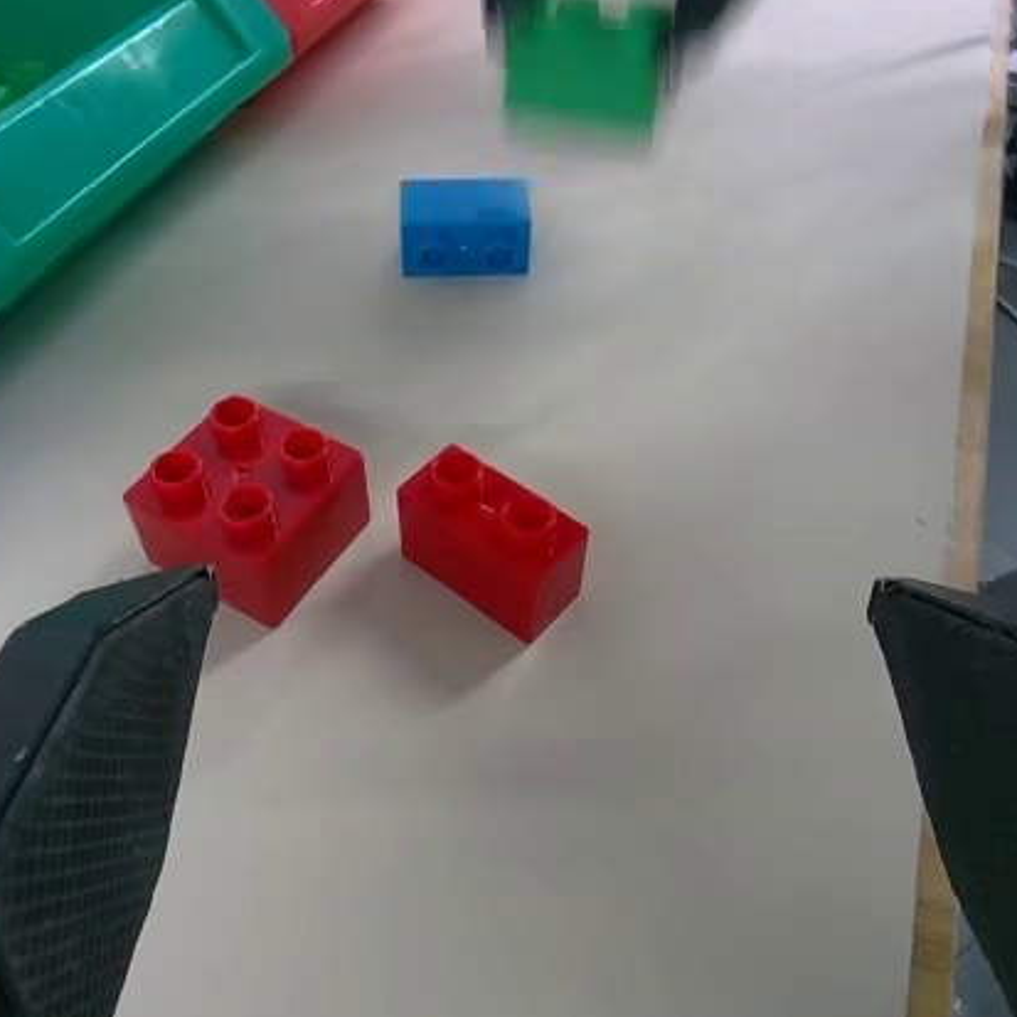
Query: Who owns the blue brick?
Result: I can't tell who owns it from the photo.
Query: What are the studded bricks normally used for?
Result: Building toy structures
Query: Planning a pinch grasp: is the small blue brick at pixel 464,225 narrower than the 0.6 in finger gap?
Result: no
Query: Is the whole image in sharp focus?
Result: No, the green object at the top is blurred while the bricks in the middle are fairly clear.
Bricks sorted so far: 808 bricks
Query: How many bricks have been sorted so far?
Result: 808 bricks
